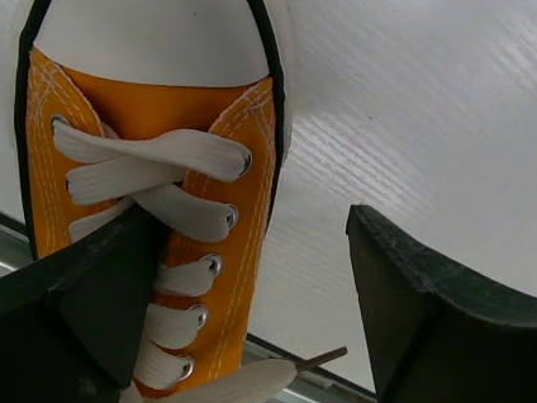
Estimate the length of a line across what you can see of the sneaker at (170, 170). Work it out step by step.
Physical size: about 7.7 cm
Endpoints: (22, 172), (278, 169)
Size in pixels = sqrt((278 - 22)^2 + (172 - 169)^2) = 256 px
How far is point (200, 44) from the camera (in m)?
0.119
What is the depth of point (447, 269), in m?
0.092
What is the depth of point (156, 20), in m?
0.116
